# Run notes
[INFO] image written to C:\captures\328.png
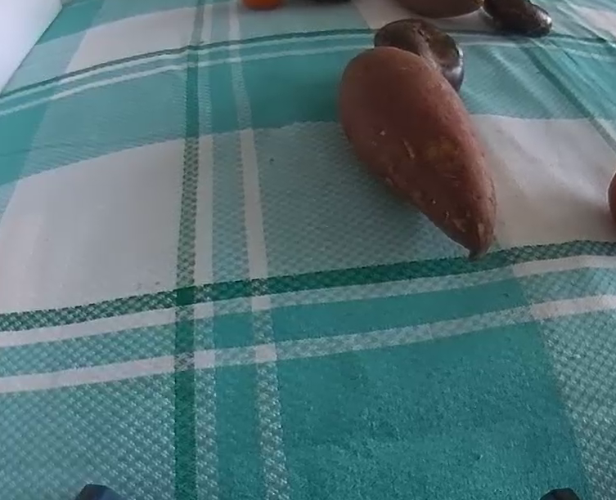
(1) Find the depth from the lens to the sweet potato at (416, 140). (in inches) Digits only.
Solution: 5.8
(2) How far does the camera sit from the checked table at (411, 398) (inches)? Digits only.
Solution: 4.7
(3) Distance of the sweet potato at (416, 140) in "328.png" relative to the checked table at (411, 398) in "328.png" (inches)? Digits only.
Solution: 3.0
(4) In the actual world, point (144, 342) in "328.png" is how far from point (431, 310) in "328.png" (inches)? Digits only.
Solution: 3.2
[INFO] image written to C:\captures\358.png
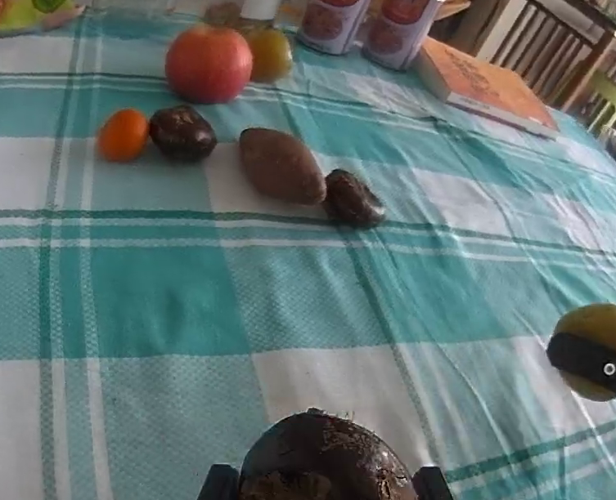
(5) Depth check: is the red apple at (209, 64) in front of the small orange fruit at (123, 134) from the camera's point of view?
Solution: No.
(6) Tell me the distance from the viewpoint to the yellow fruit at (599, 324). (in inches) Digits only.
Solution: 8.7
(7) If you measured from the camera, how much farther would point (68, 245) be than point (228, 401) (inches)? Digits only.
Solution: 1.3
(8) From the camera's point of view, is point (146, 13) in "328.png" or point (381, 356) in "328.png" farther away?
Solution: point (146, 13) in "328.png"
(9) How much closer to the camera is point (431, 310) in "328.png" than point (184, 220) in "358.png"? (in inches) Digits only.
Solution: 5.8
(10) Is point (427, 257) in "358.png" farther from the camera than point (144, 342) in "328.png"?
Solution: Yes.
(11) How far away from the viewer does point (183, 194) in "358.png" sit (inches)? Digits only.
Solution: 11.9
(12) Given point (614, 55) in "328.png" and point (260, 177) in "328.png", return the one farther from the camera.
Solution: point (614, 55) in "328.png"
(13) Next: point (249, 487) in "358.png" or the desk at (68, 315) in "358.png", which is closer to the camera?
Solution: point (249, 487) in "358.png"
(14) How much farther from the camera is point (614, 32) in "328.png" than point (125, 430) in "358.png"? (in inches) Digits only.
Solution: 4.1
